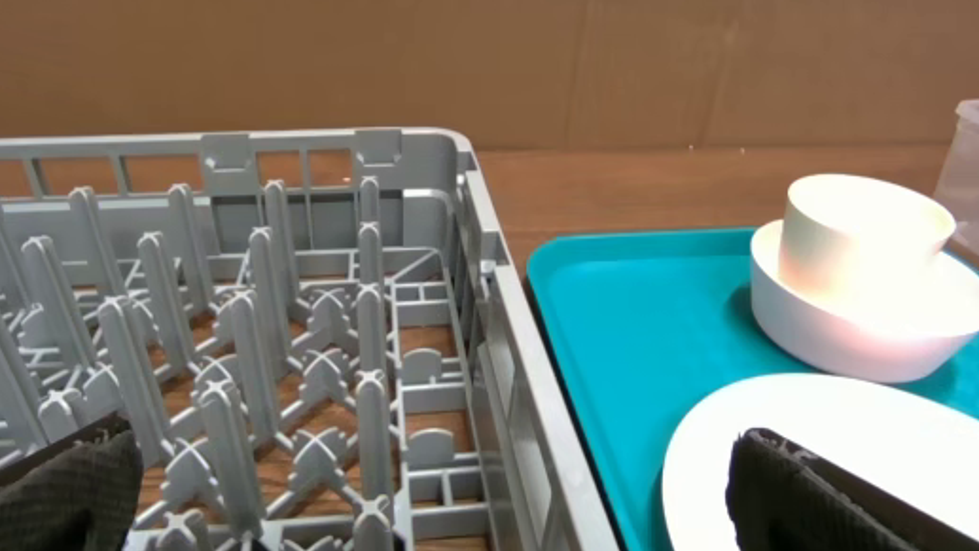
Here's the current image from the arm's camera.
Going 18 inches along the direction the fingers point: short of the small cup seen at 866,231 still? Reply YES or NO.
NO.

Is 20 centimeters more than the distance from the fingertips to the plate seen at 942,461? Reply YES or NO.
NO.

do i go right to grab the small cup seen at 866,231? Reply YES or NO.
YES.

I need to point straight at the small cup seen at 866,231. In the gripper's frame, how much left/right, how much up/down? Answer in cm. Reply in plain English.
The sideways and vertical offset from the gripper's axis to the small cup seen at 866,231 is 21 centimeters right and 6 centimeters down.

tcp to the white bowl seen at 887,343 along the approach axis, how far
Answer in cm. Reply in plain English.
Only counting the approach direction, the white bowl seen at 887,343 is forward of the fingertip plane by 18 centimeters.

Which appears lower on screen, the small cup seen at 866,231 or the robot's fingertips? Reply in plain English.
The robot's fingertips are lower in the camera image.

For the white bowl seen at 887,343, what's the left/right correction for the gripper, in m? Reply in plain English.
Lining my fingers up with the white bowl seen at 887,343 takes a sideways move of 0.23 meters right.

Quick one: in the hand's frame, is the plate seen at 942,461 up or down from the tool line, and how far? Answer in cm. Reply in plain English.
For the arm to point straight at the plate seen at 942,461, its up/down shift in the gripper's frame is 14 centimeters down.

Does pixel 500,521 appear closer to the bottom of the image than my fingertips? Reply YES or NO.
YES.

